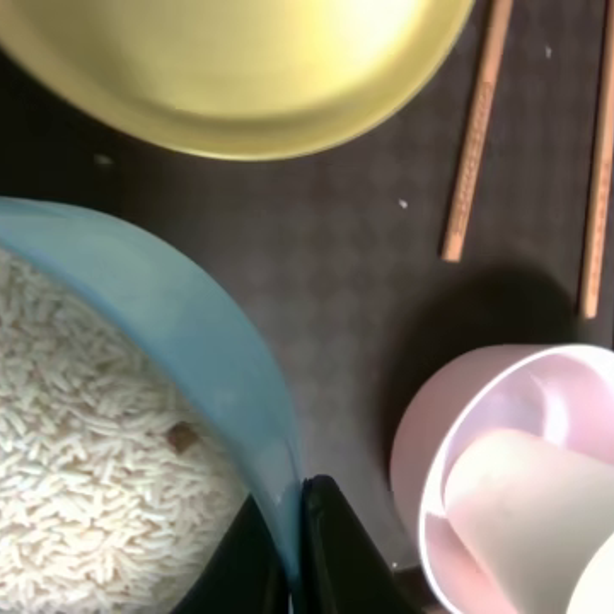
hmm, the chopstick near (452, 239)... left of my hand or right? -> right
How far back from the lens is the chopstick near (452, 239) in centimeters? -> 23.2
